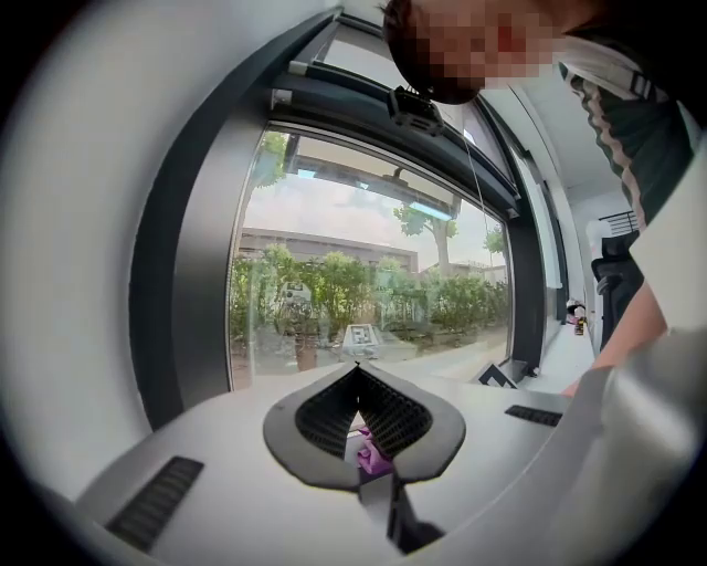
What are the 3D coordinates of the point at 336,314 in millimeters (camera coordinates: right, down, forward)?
(-31, 55, 280)

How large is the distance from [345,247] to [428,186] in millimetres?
290

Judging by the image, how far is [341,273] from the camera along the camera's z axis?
283mm

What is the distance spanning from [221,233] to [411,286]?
1.121 feet

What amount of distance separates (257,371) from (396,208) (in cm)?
40.4

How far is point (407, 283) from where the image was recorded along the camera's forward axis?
1.117 feet

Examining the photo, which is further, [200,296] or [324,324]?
[324,324]

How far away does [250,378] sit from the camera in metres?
0.219

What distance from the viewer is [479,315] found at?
0.439m

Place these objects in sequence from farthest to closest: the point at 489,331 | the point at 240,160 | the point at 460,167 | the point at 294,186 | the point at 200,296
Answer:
1. the point at 489,331
2. the point at 460,167
3. the point at 294,186
4. the point at 240,160
5. the point at 200,296

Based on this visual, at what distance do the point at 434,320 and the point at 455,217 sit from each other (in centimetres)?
29.5

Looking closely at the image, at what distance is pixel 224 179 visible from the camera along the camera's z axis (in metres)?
0.162

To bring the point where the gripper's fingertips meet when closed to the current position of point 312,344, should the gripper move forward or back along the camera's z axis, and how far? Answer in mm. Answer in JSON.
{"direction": "forward", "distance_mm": 152}

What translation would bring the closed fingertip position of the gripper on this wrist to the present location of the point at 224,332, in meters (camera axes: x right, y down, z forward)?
(-0.177, 0.012, 0.071)

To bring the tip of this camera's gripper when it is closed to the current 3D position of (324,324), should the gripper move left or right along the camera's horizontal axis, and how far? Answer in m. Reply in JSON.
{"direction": "left", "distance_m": 0.059}

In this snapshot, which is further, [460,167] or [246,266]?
[460,167]

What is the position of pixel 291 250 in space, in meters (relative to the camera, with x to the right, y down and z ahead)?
(-0.102, -0.051, 0.254)

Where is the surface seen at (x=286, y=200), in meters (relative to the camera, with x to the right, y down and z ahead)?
(-0.114, -0.136, 0.251)

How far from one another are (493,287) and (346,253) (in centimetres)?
52.5

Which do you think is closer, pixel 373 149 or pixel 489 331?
pixel 373 149

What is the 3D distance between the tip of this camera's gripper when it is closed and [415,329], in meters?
0.270

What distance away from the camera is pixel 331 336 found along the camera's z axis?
0.276 m

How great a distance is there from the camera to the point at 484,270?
0.458 metres

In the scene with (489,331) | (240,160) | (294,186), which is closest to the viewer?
(240,160)

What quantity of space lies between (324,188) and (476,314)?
0.522 meters

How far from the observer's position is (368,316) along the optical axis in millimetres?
303

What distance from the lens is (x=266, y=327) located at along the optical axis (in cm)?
23.8
